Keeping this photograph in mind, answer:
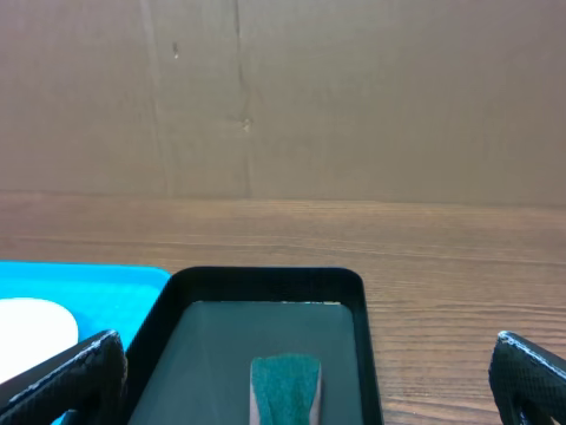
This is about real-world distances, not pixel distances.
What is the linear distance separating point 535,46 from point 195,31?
477 millimetres

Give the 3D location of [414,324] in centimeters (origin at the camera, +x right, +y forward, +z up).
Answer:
(12.7, 36.1, -10.7)

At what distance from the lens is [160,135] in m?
0.637

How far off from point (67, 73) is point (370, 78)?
0.472 meters

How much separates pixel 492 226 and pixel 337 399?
37.1cm

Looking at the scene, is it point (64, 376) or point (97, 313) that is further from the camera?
point (97, 313)

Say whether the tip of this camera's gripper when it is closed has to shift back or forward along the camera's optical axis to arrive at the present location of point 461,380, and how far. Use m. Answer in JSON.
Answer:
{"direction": "forward", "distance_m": 0.204}

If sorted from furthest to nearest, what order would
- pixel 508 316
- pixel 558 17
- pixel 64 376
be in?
pixel 558 17 → pixel 508 316 → pixel 64 376

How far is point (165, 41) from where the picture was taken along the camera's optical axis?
1.879ft

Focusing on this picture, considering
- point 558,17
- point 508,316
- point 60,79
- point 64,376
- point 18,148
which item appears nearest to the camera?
point 64,376

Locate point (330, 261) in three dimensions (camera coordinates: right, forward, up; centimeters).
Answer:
(5.9, 46.9, -6.0)

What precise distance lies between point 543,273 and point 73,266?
54.6 centimetres

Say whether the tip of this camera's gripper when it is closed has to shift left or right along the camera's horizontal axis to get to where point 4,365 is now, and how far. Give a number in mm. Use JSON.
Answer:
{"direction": "left", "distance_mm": 243}

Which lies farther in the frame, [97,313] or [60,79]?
[60,79]

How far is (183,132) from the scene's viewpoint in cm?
62.9

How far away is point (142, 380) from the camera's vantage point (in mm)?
304

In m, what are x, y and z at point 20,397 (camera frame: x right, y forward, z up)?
(-0.043, 0.065, -0.030)

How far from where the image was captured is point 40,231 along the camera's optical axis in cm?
57.8

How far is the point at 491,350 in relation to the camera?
324 mm

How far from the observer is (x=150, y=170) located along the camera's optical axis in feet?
2.194

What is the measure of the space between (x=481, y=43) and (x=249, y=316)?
1.541ft

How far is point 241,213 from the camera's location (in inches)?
23.86

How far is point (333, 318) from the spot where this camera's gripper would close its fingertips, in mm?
284

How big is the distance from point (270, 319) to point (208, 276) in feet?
0.252

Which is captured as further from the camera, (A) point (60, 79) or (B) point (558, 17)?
(A) point (60, 79)

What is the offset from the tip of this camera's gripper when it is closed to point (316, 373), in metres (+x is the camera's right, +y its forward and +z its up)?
(0.020, 0.185, -0.084)

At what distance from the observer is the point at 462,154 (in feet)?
1.876
